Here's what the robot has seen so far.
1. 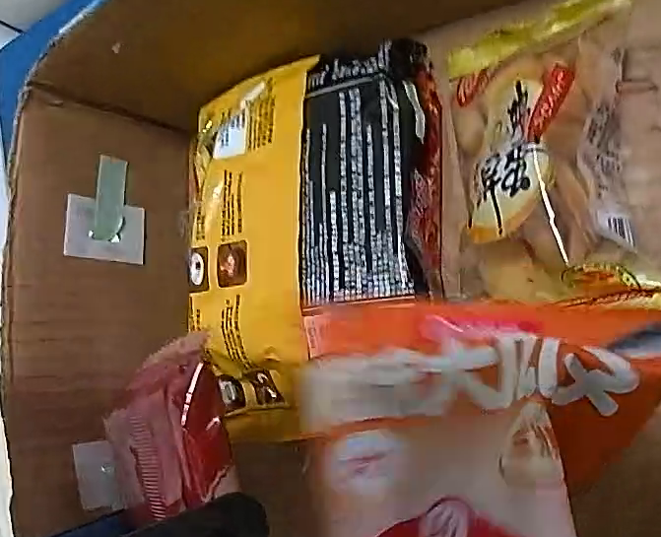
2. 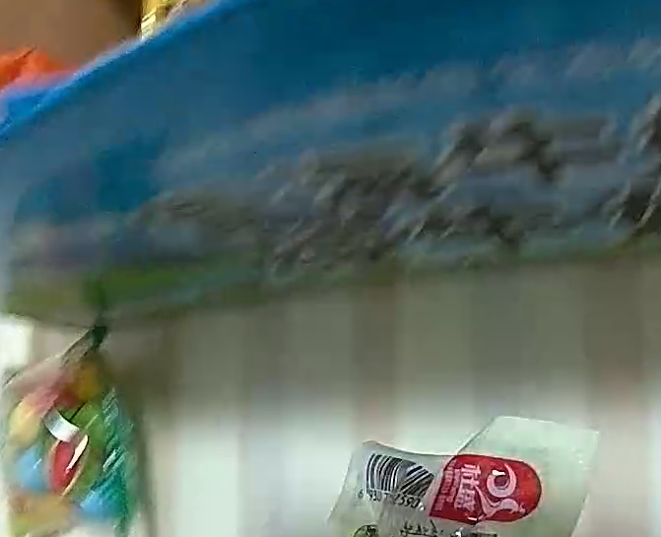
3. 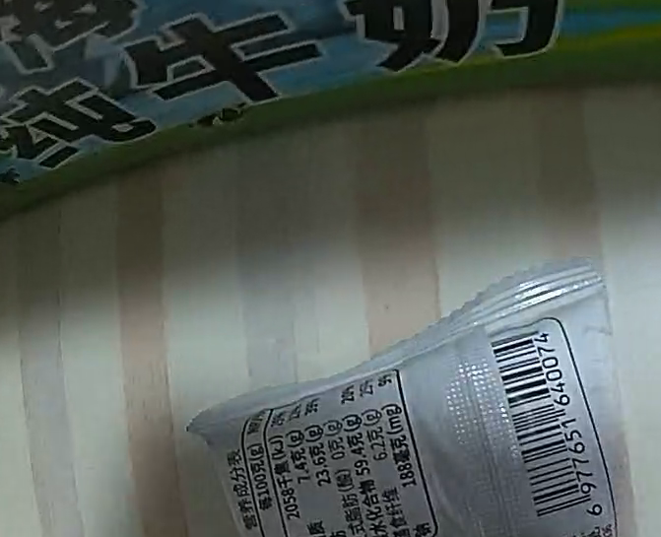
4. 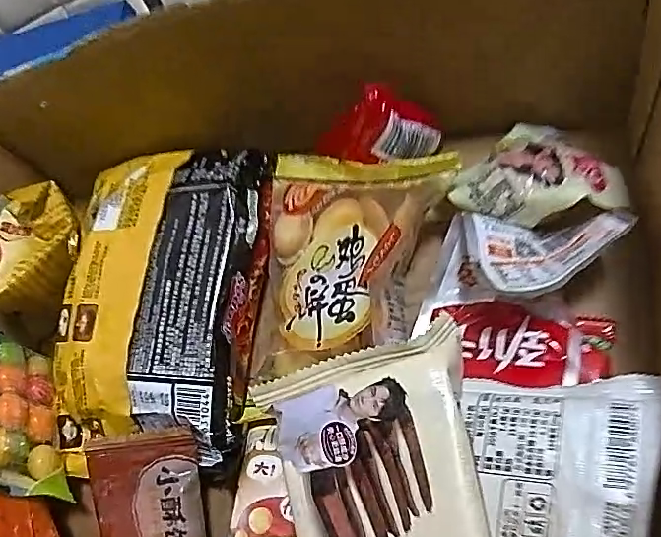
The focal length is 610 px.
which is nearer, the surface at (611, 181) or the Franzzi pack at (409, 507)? The Franzzi pack at (409, 507)
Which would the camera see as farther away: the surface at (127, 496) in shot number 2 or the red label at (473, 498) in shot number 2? The surface at (127, 496) in shot number 2
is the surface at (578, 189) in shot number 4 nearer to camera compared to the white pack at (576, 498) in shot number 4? No
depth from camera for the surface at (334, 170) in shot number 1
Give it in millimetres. Approx. 225 mm
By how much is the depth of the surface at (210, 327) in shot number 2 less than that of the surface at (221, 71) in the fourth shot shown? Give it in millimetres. 64 mm
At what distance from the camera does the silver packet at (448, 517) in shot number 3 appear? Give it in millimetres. Approx. 93 mm
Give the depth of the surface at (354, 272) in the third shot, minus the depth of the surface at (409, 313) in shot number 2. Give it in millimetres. -27 mm
